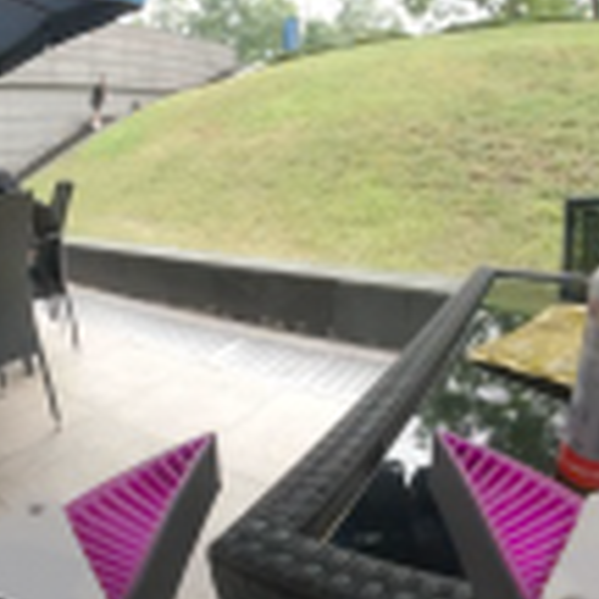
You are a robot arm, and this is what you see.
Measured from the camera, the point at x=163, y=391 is one hundred ninety-three centimetres away.
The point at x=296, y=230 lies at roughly three hundred sixty-three centimetres from the camera.
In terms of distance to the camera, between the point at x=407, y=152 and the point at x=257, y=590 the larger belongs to the point at x=407, y=152.
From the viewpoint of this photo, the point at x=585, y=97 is three hundred fifty centimetres away.
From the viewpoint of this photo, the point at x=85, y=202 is five hundred thirty-three centimetres away.
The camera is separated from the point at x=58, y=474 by one hundred twenty-six centimetres.
